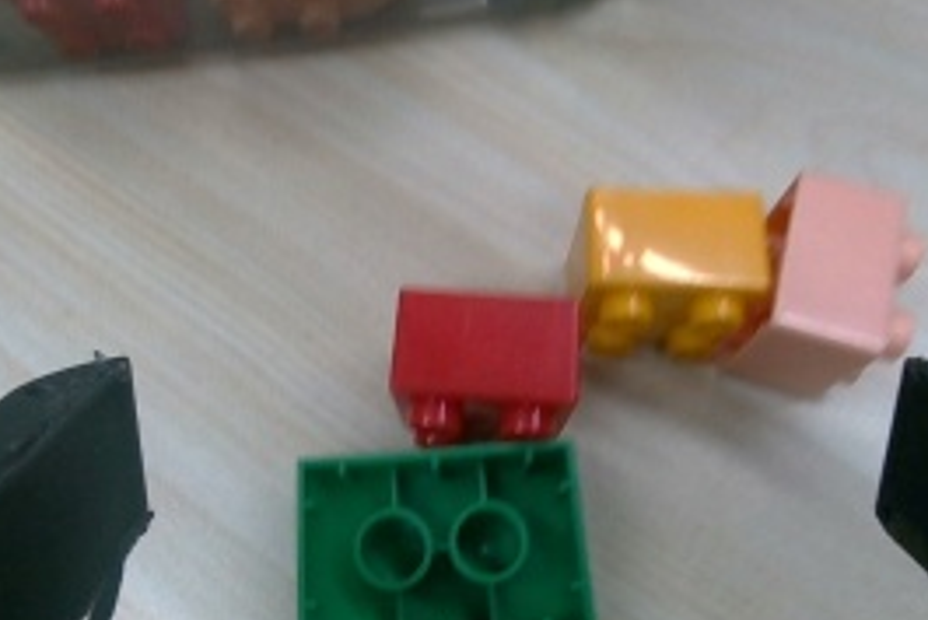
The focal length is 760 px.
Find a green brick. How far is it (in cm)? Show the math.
Pixel: (442, 530)
Edge pixels: (298, 555), (581, 540)
Size in the image = sqrt((581 - 298)^2 + (555 - 540)^2) = 283 px
Actual size: about 4.8 cm
Distance from the camera = focal length * actual size / size in the image = 760 * 4.8 / 283 = 12.9 cm
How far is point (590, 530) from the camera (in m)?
0.150
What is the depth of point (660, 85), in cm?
18.4
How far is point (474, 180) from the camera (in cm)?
17.7
